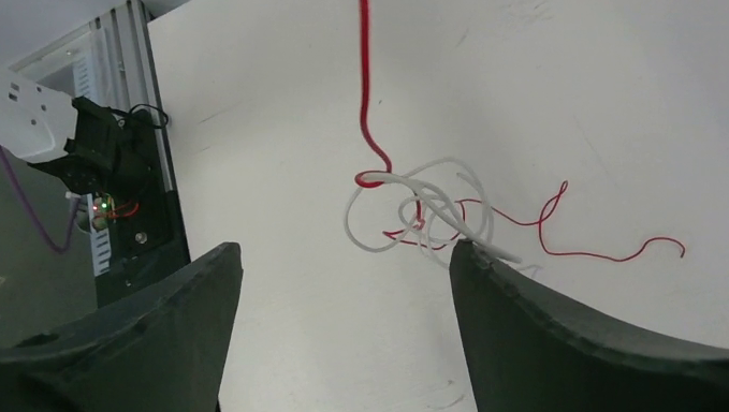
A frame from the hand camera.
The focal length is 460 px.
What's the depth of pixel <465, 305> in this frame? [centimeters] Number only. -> 13.7
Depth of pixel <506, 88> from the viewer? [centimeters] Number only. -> 49.6
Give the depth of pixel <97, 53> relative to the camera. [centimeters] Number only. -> 68.0
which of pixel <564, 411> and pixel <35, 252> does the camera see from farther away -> pixel <35, 252>
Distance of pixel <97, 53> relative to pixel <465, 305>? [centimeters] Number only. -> 74.3
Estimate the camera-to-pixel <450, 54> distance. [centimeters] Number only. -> 52.5
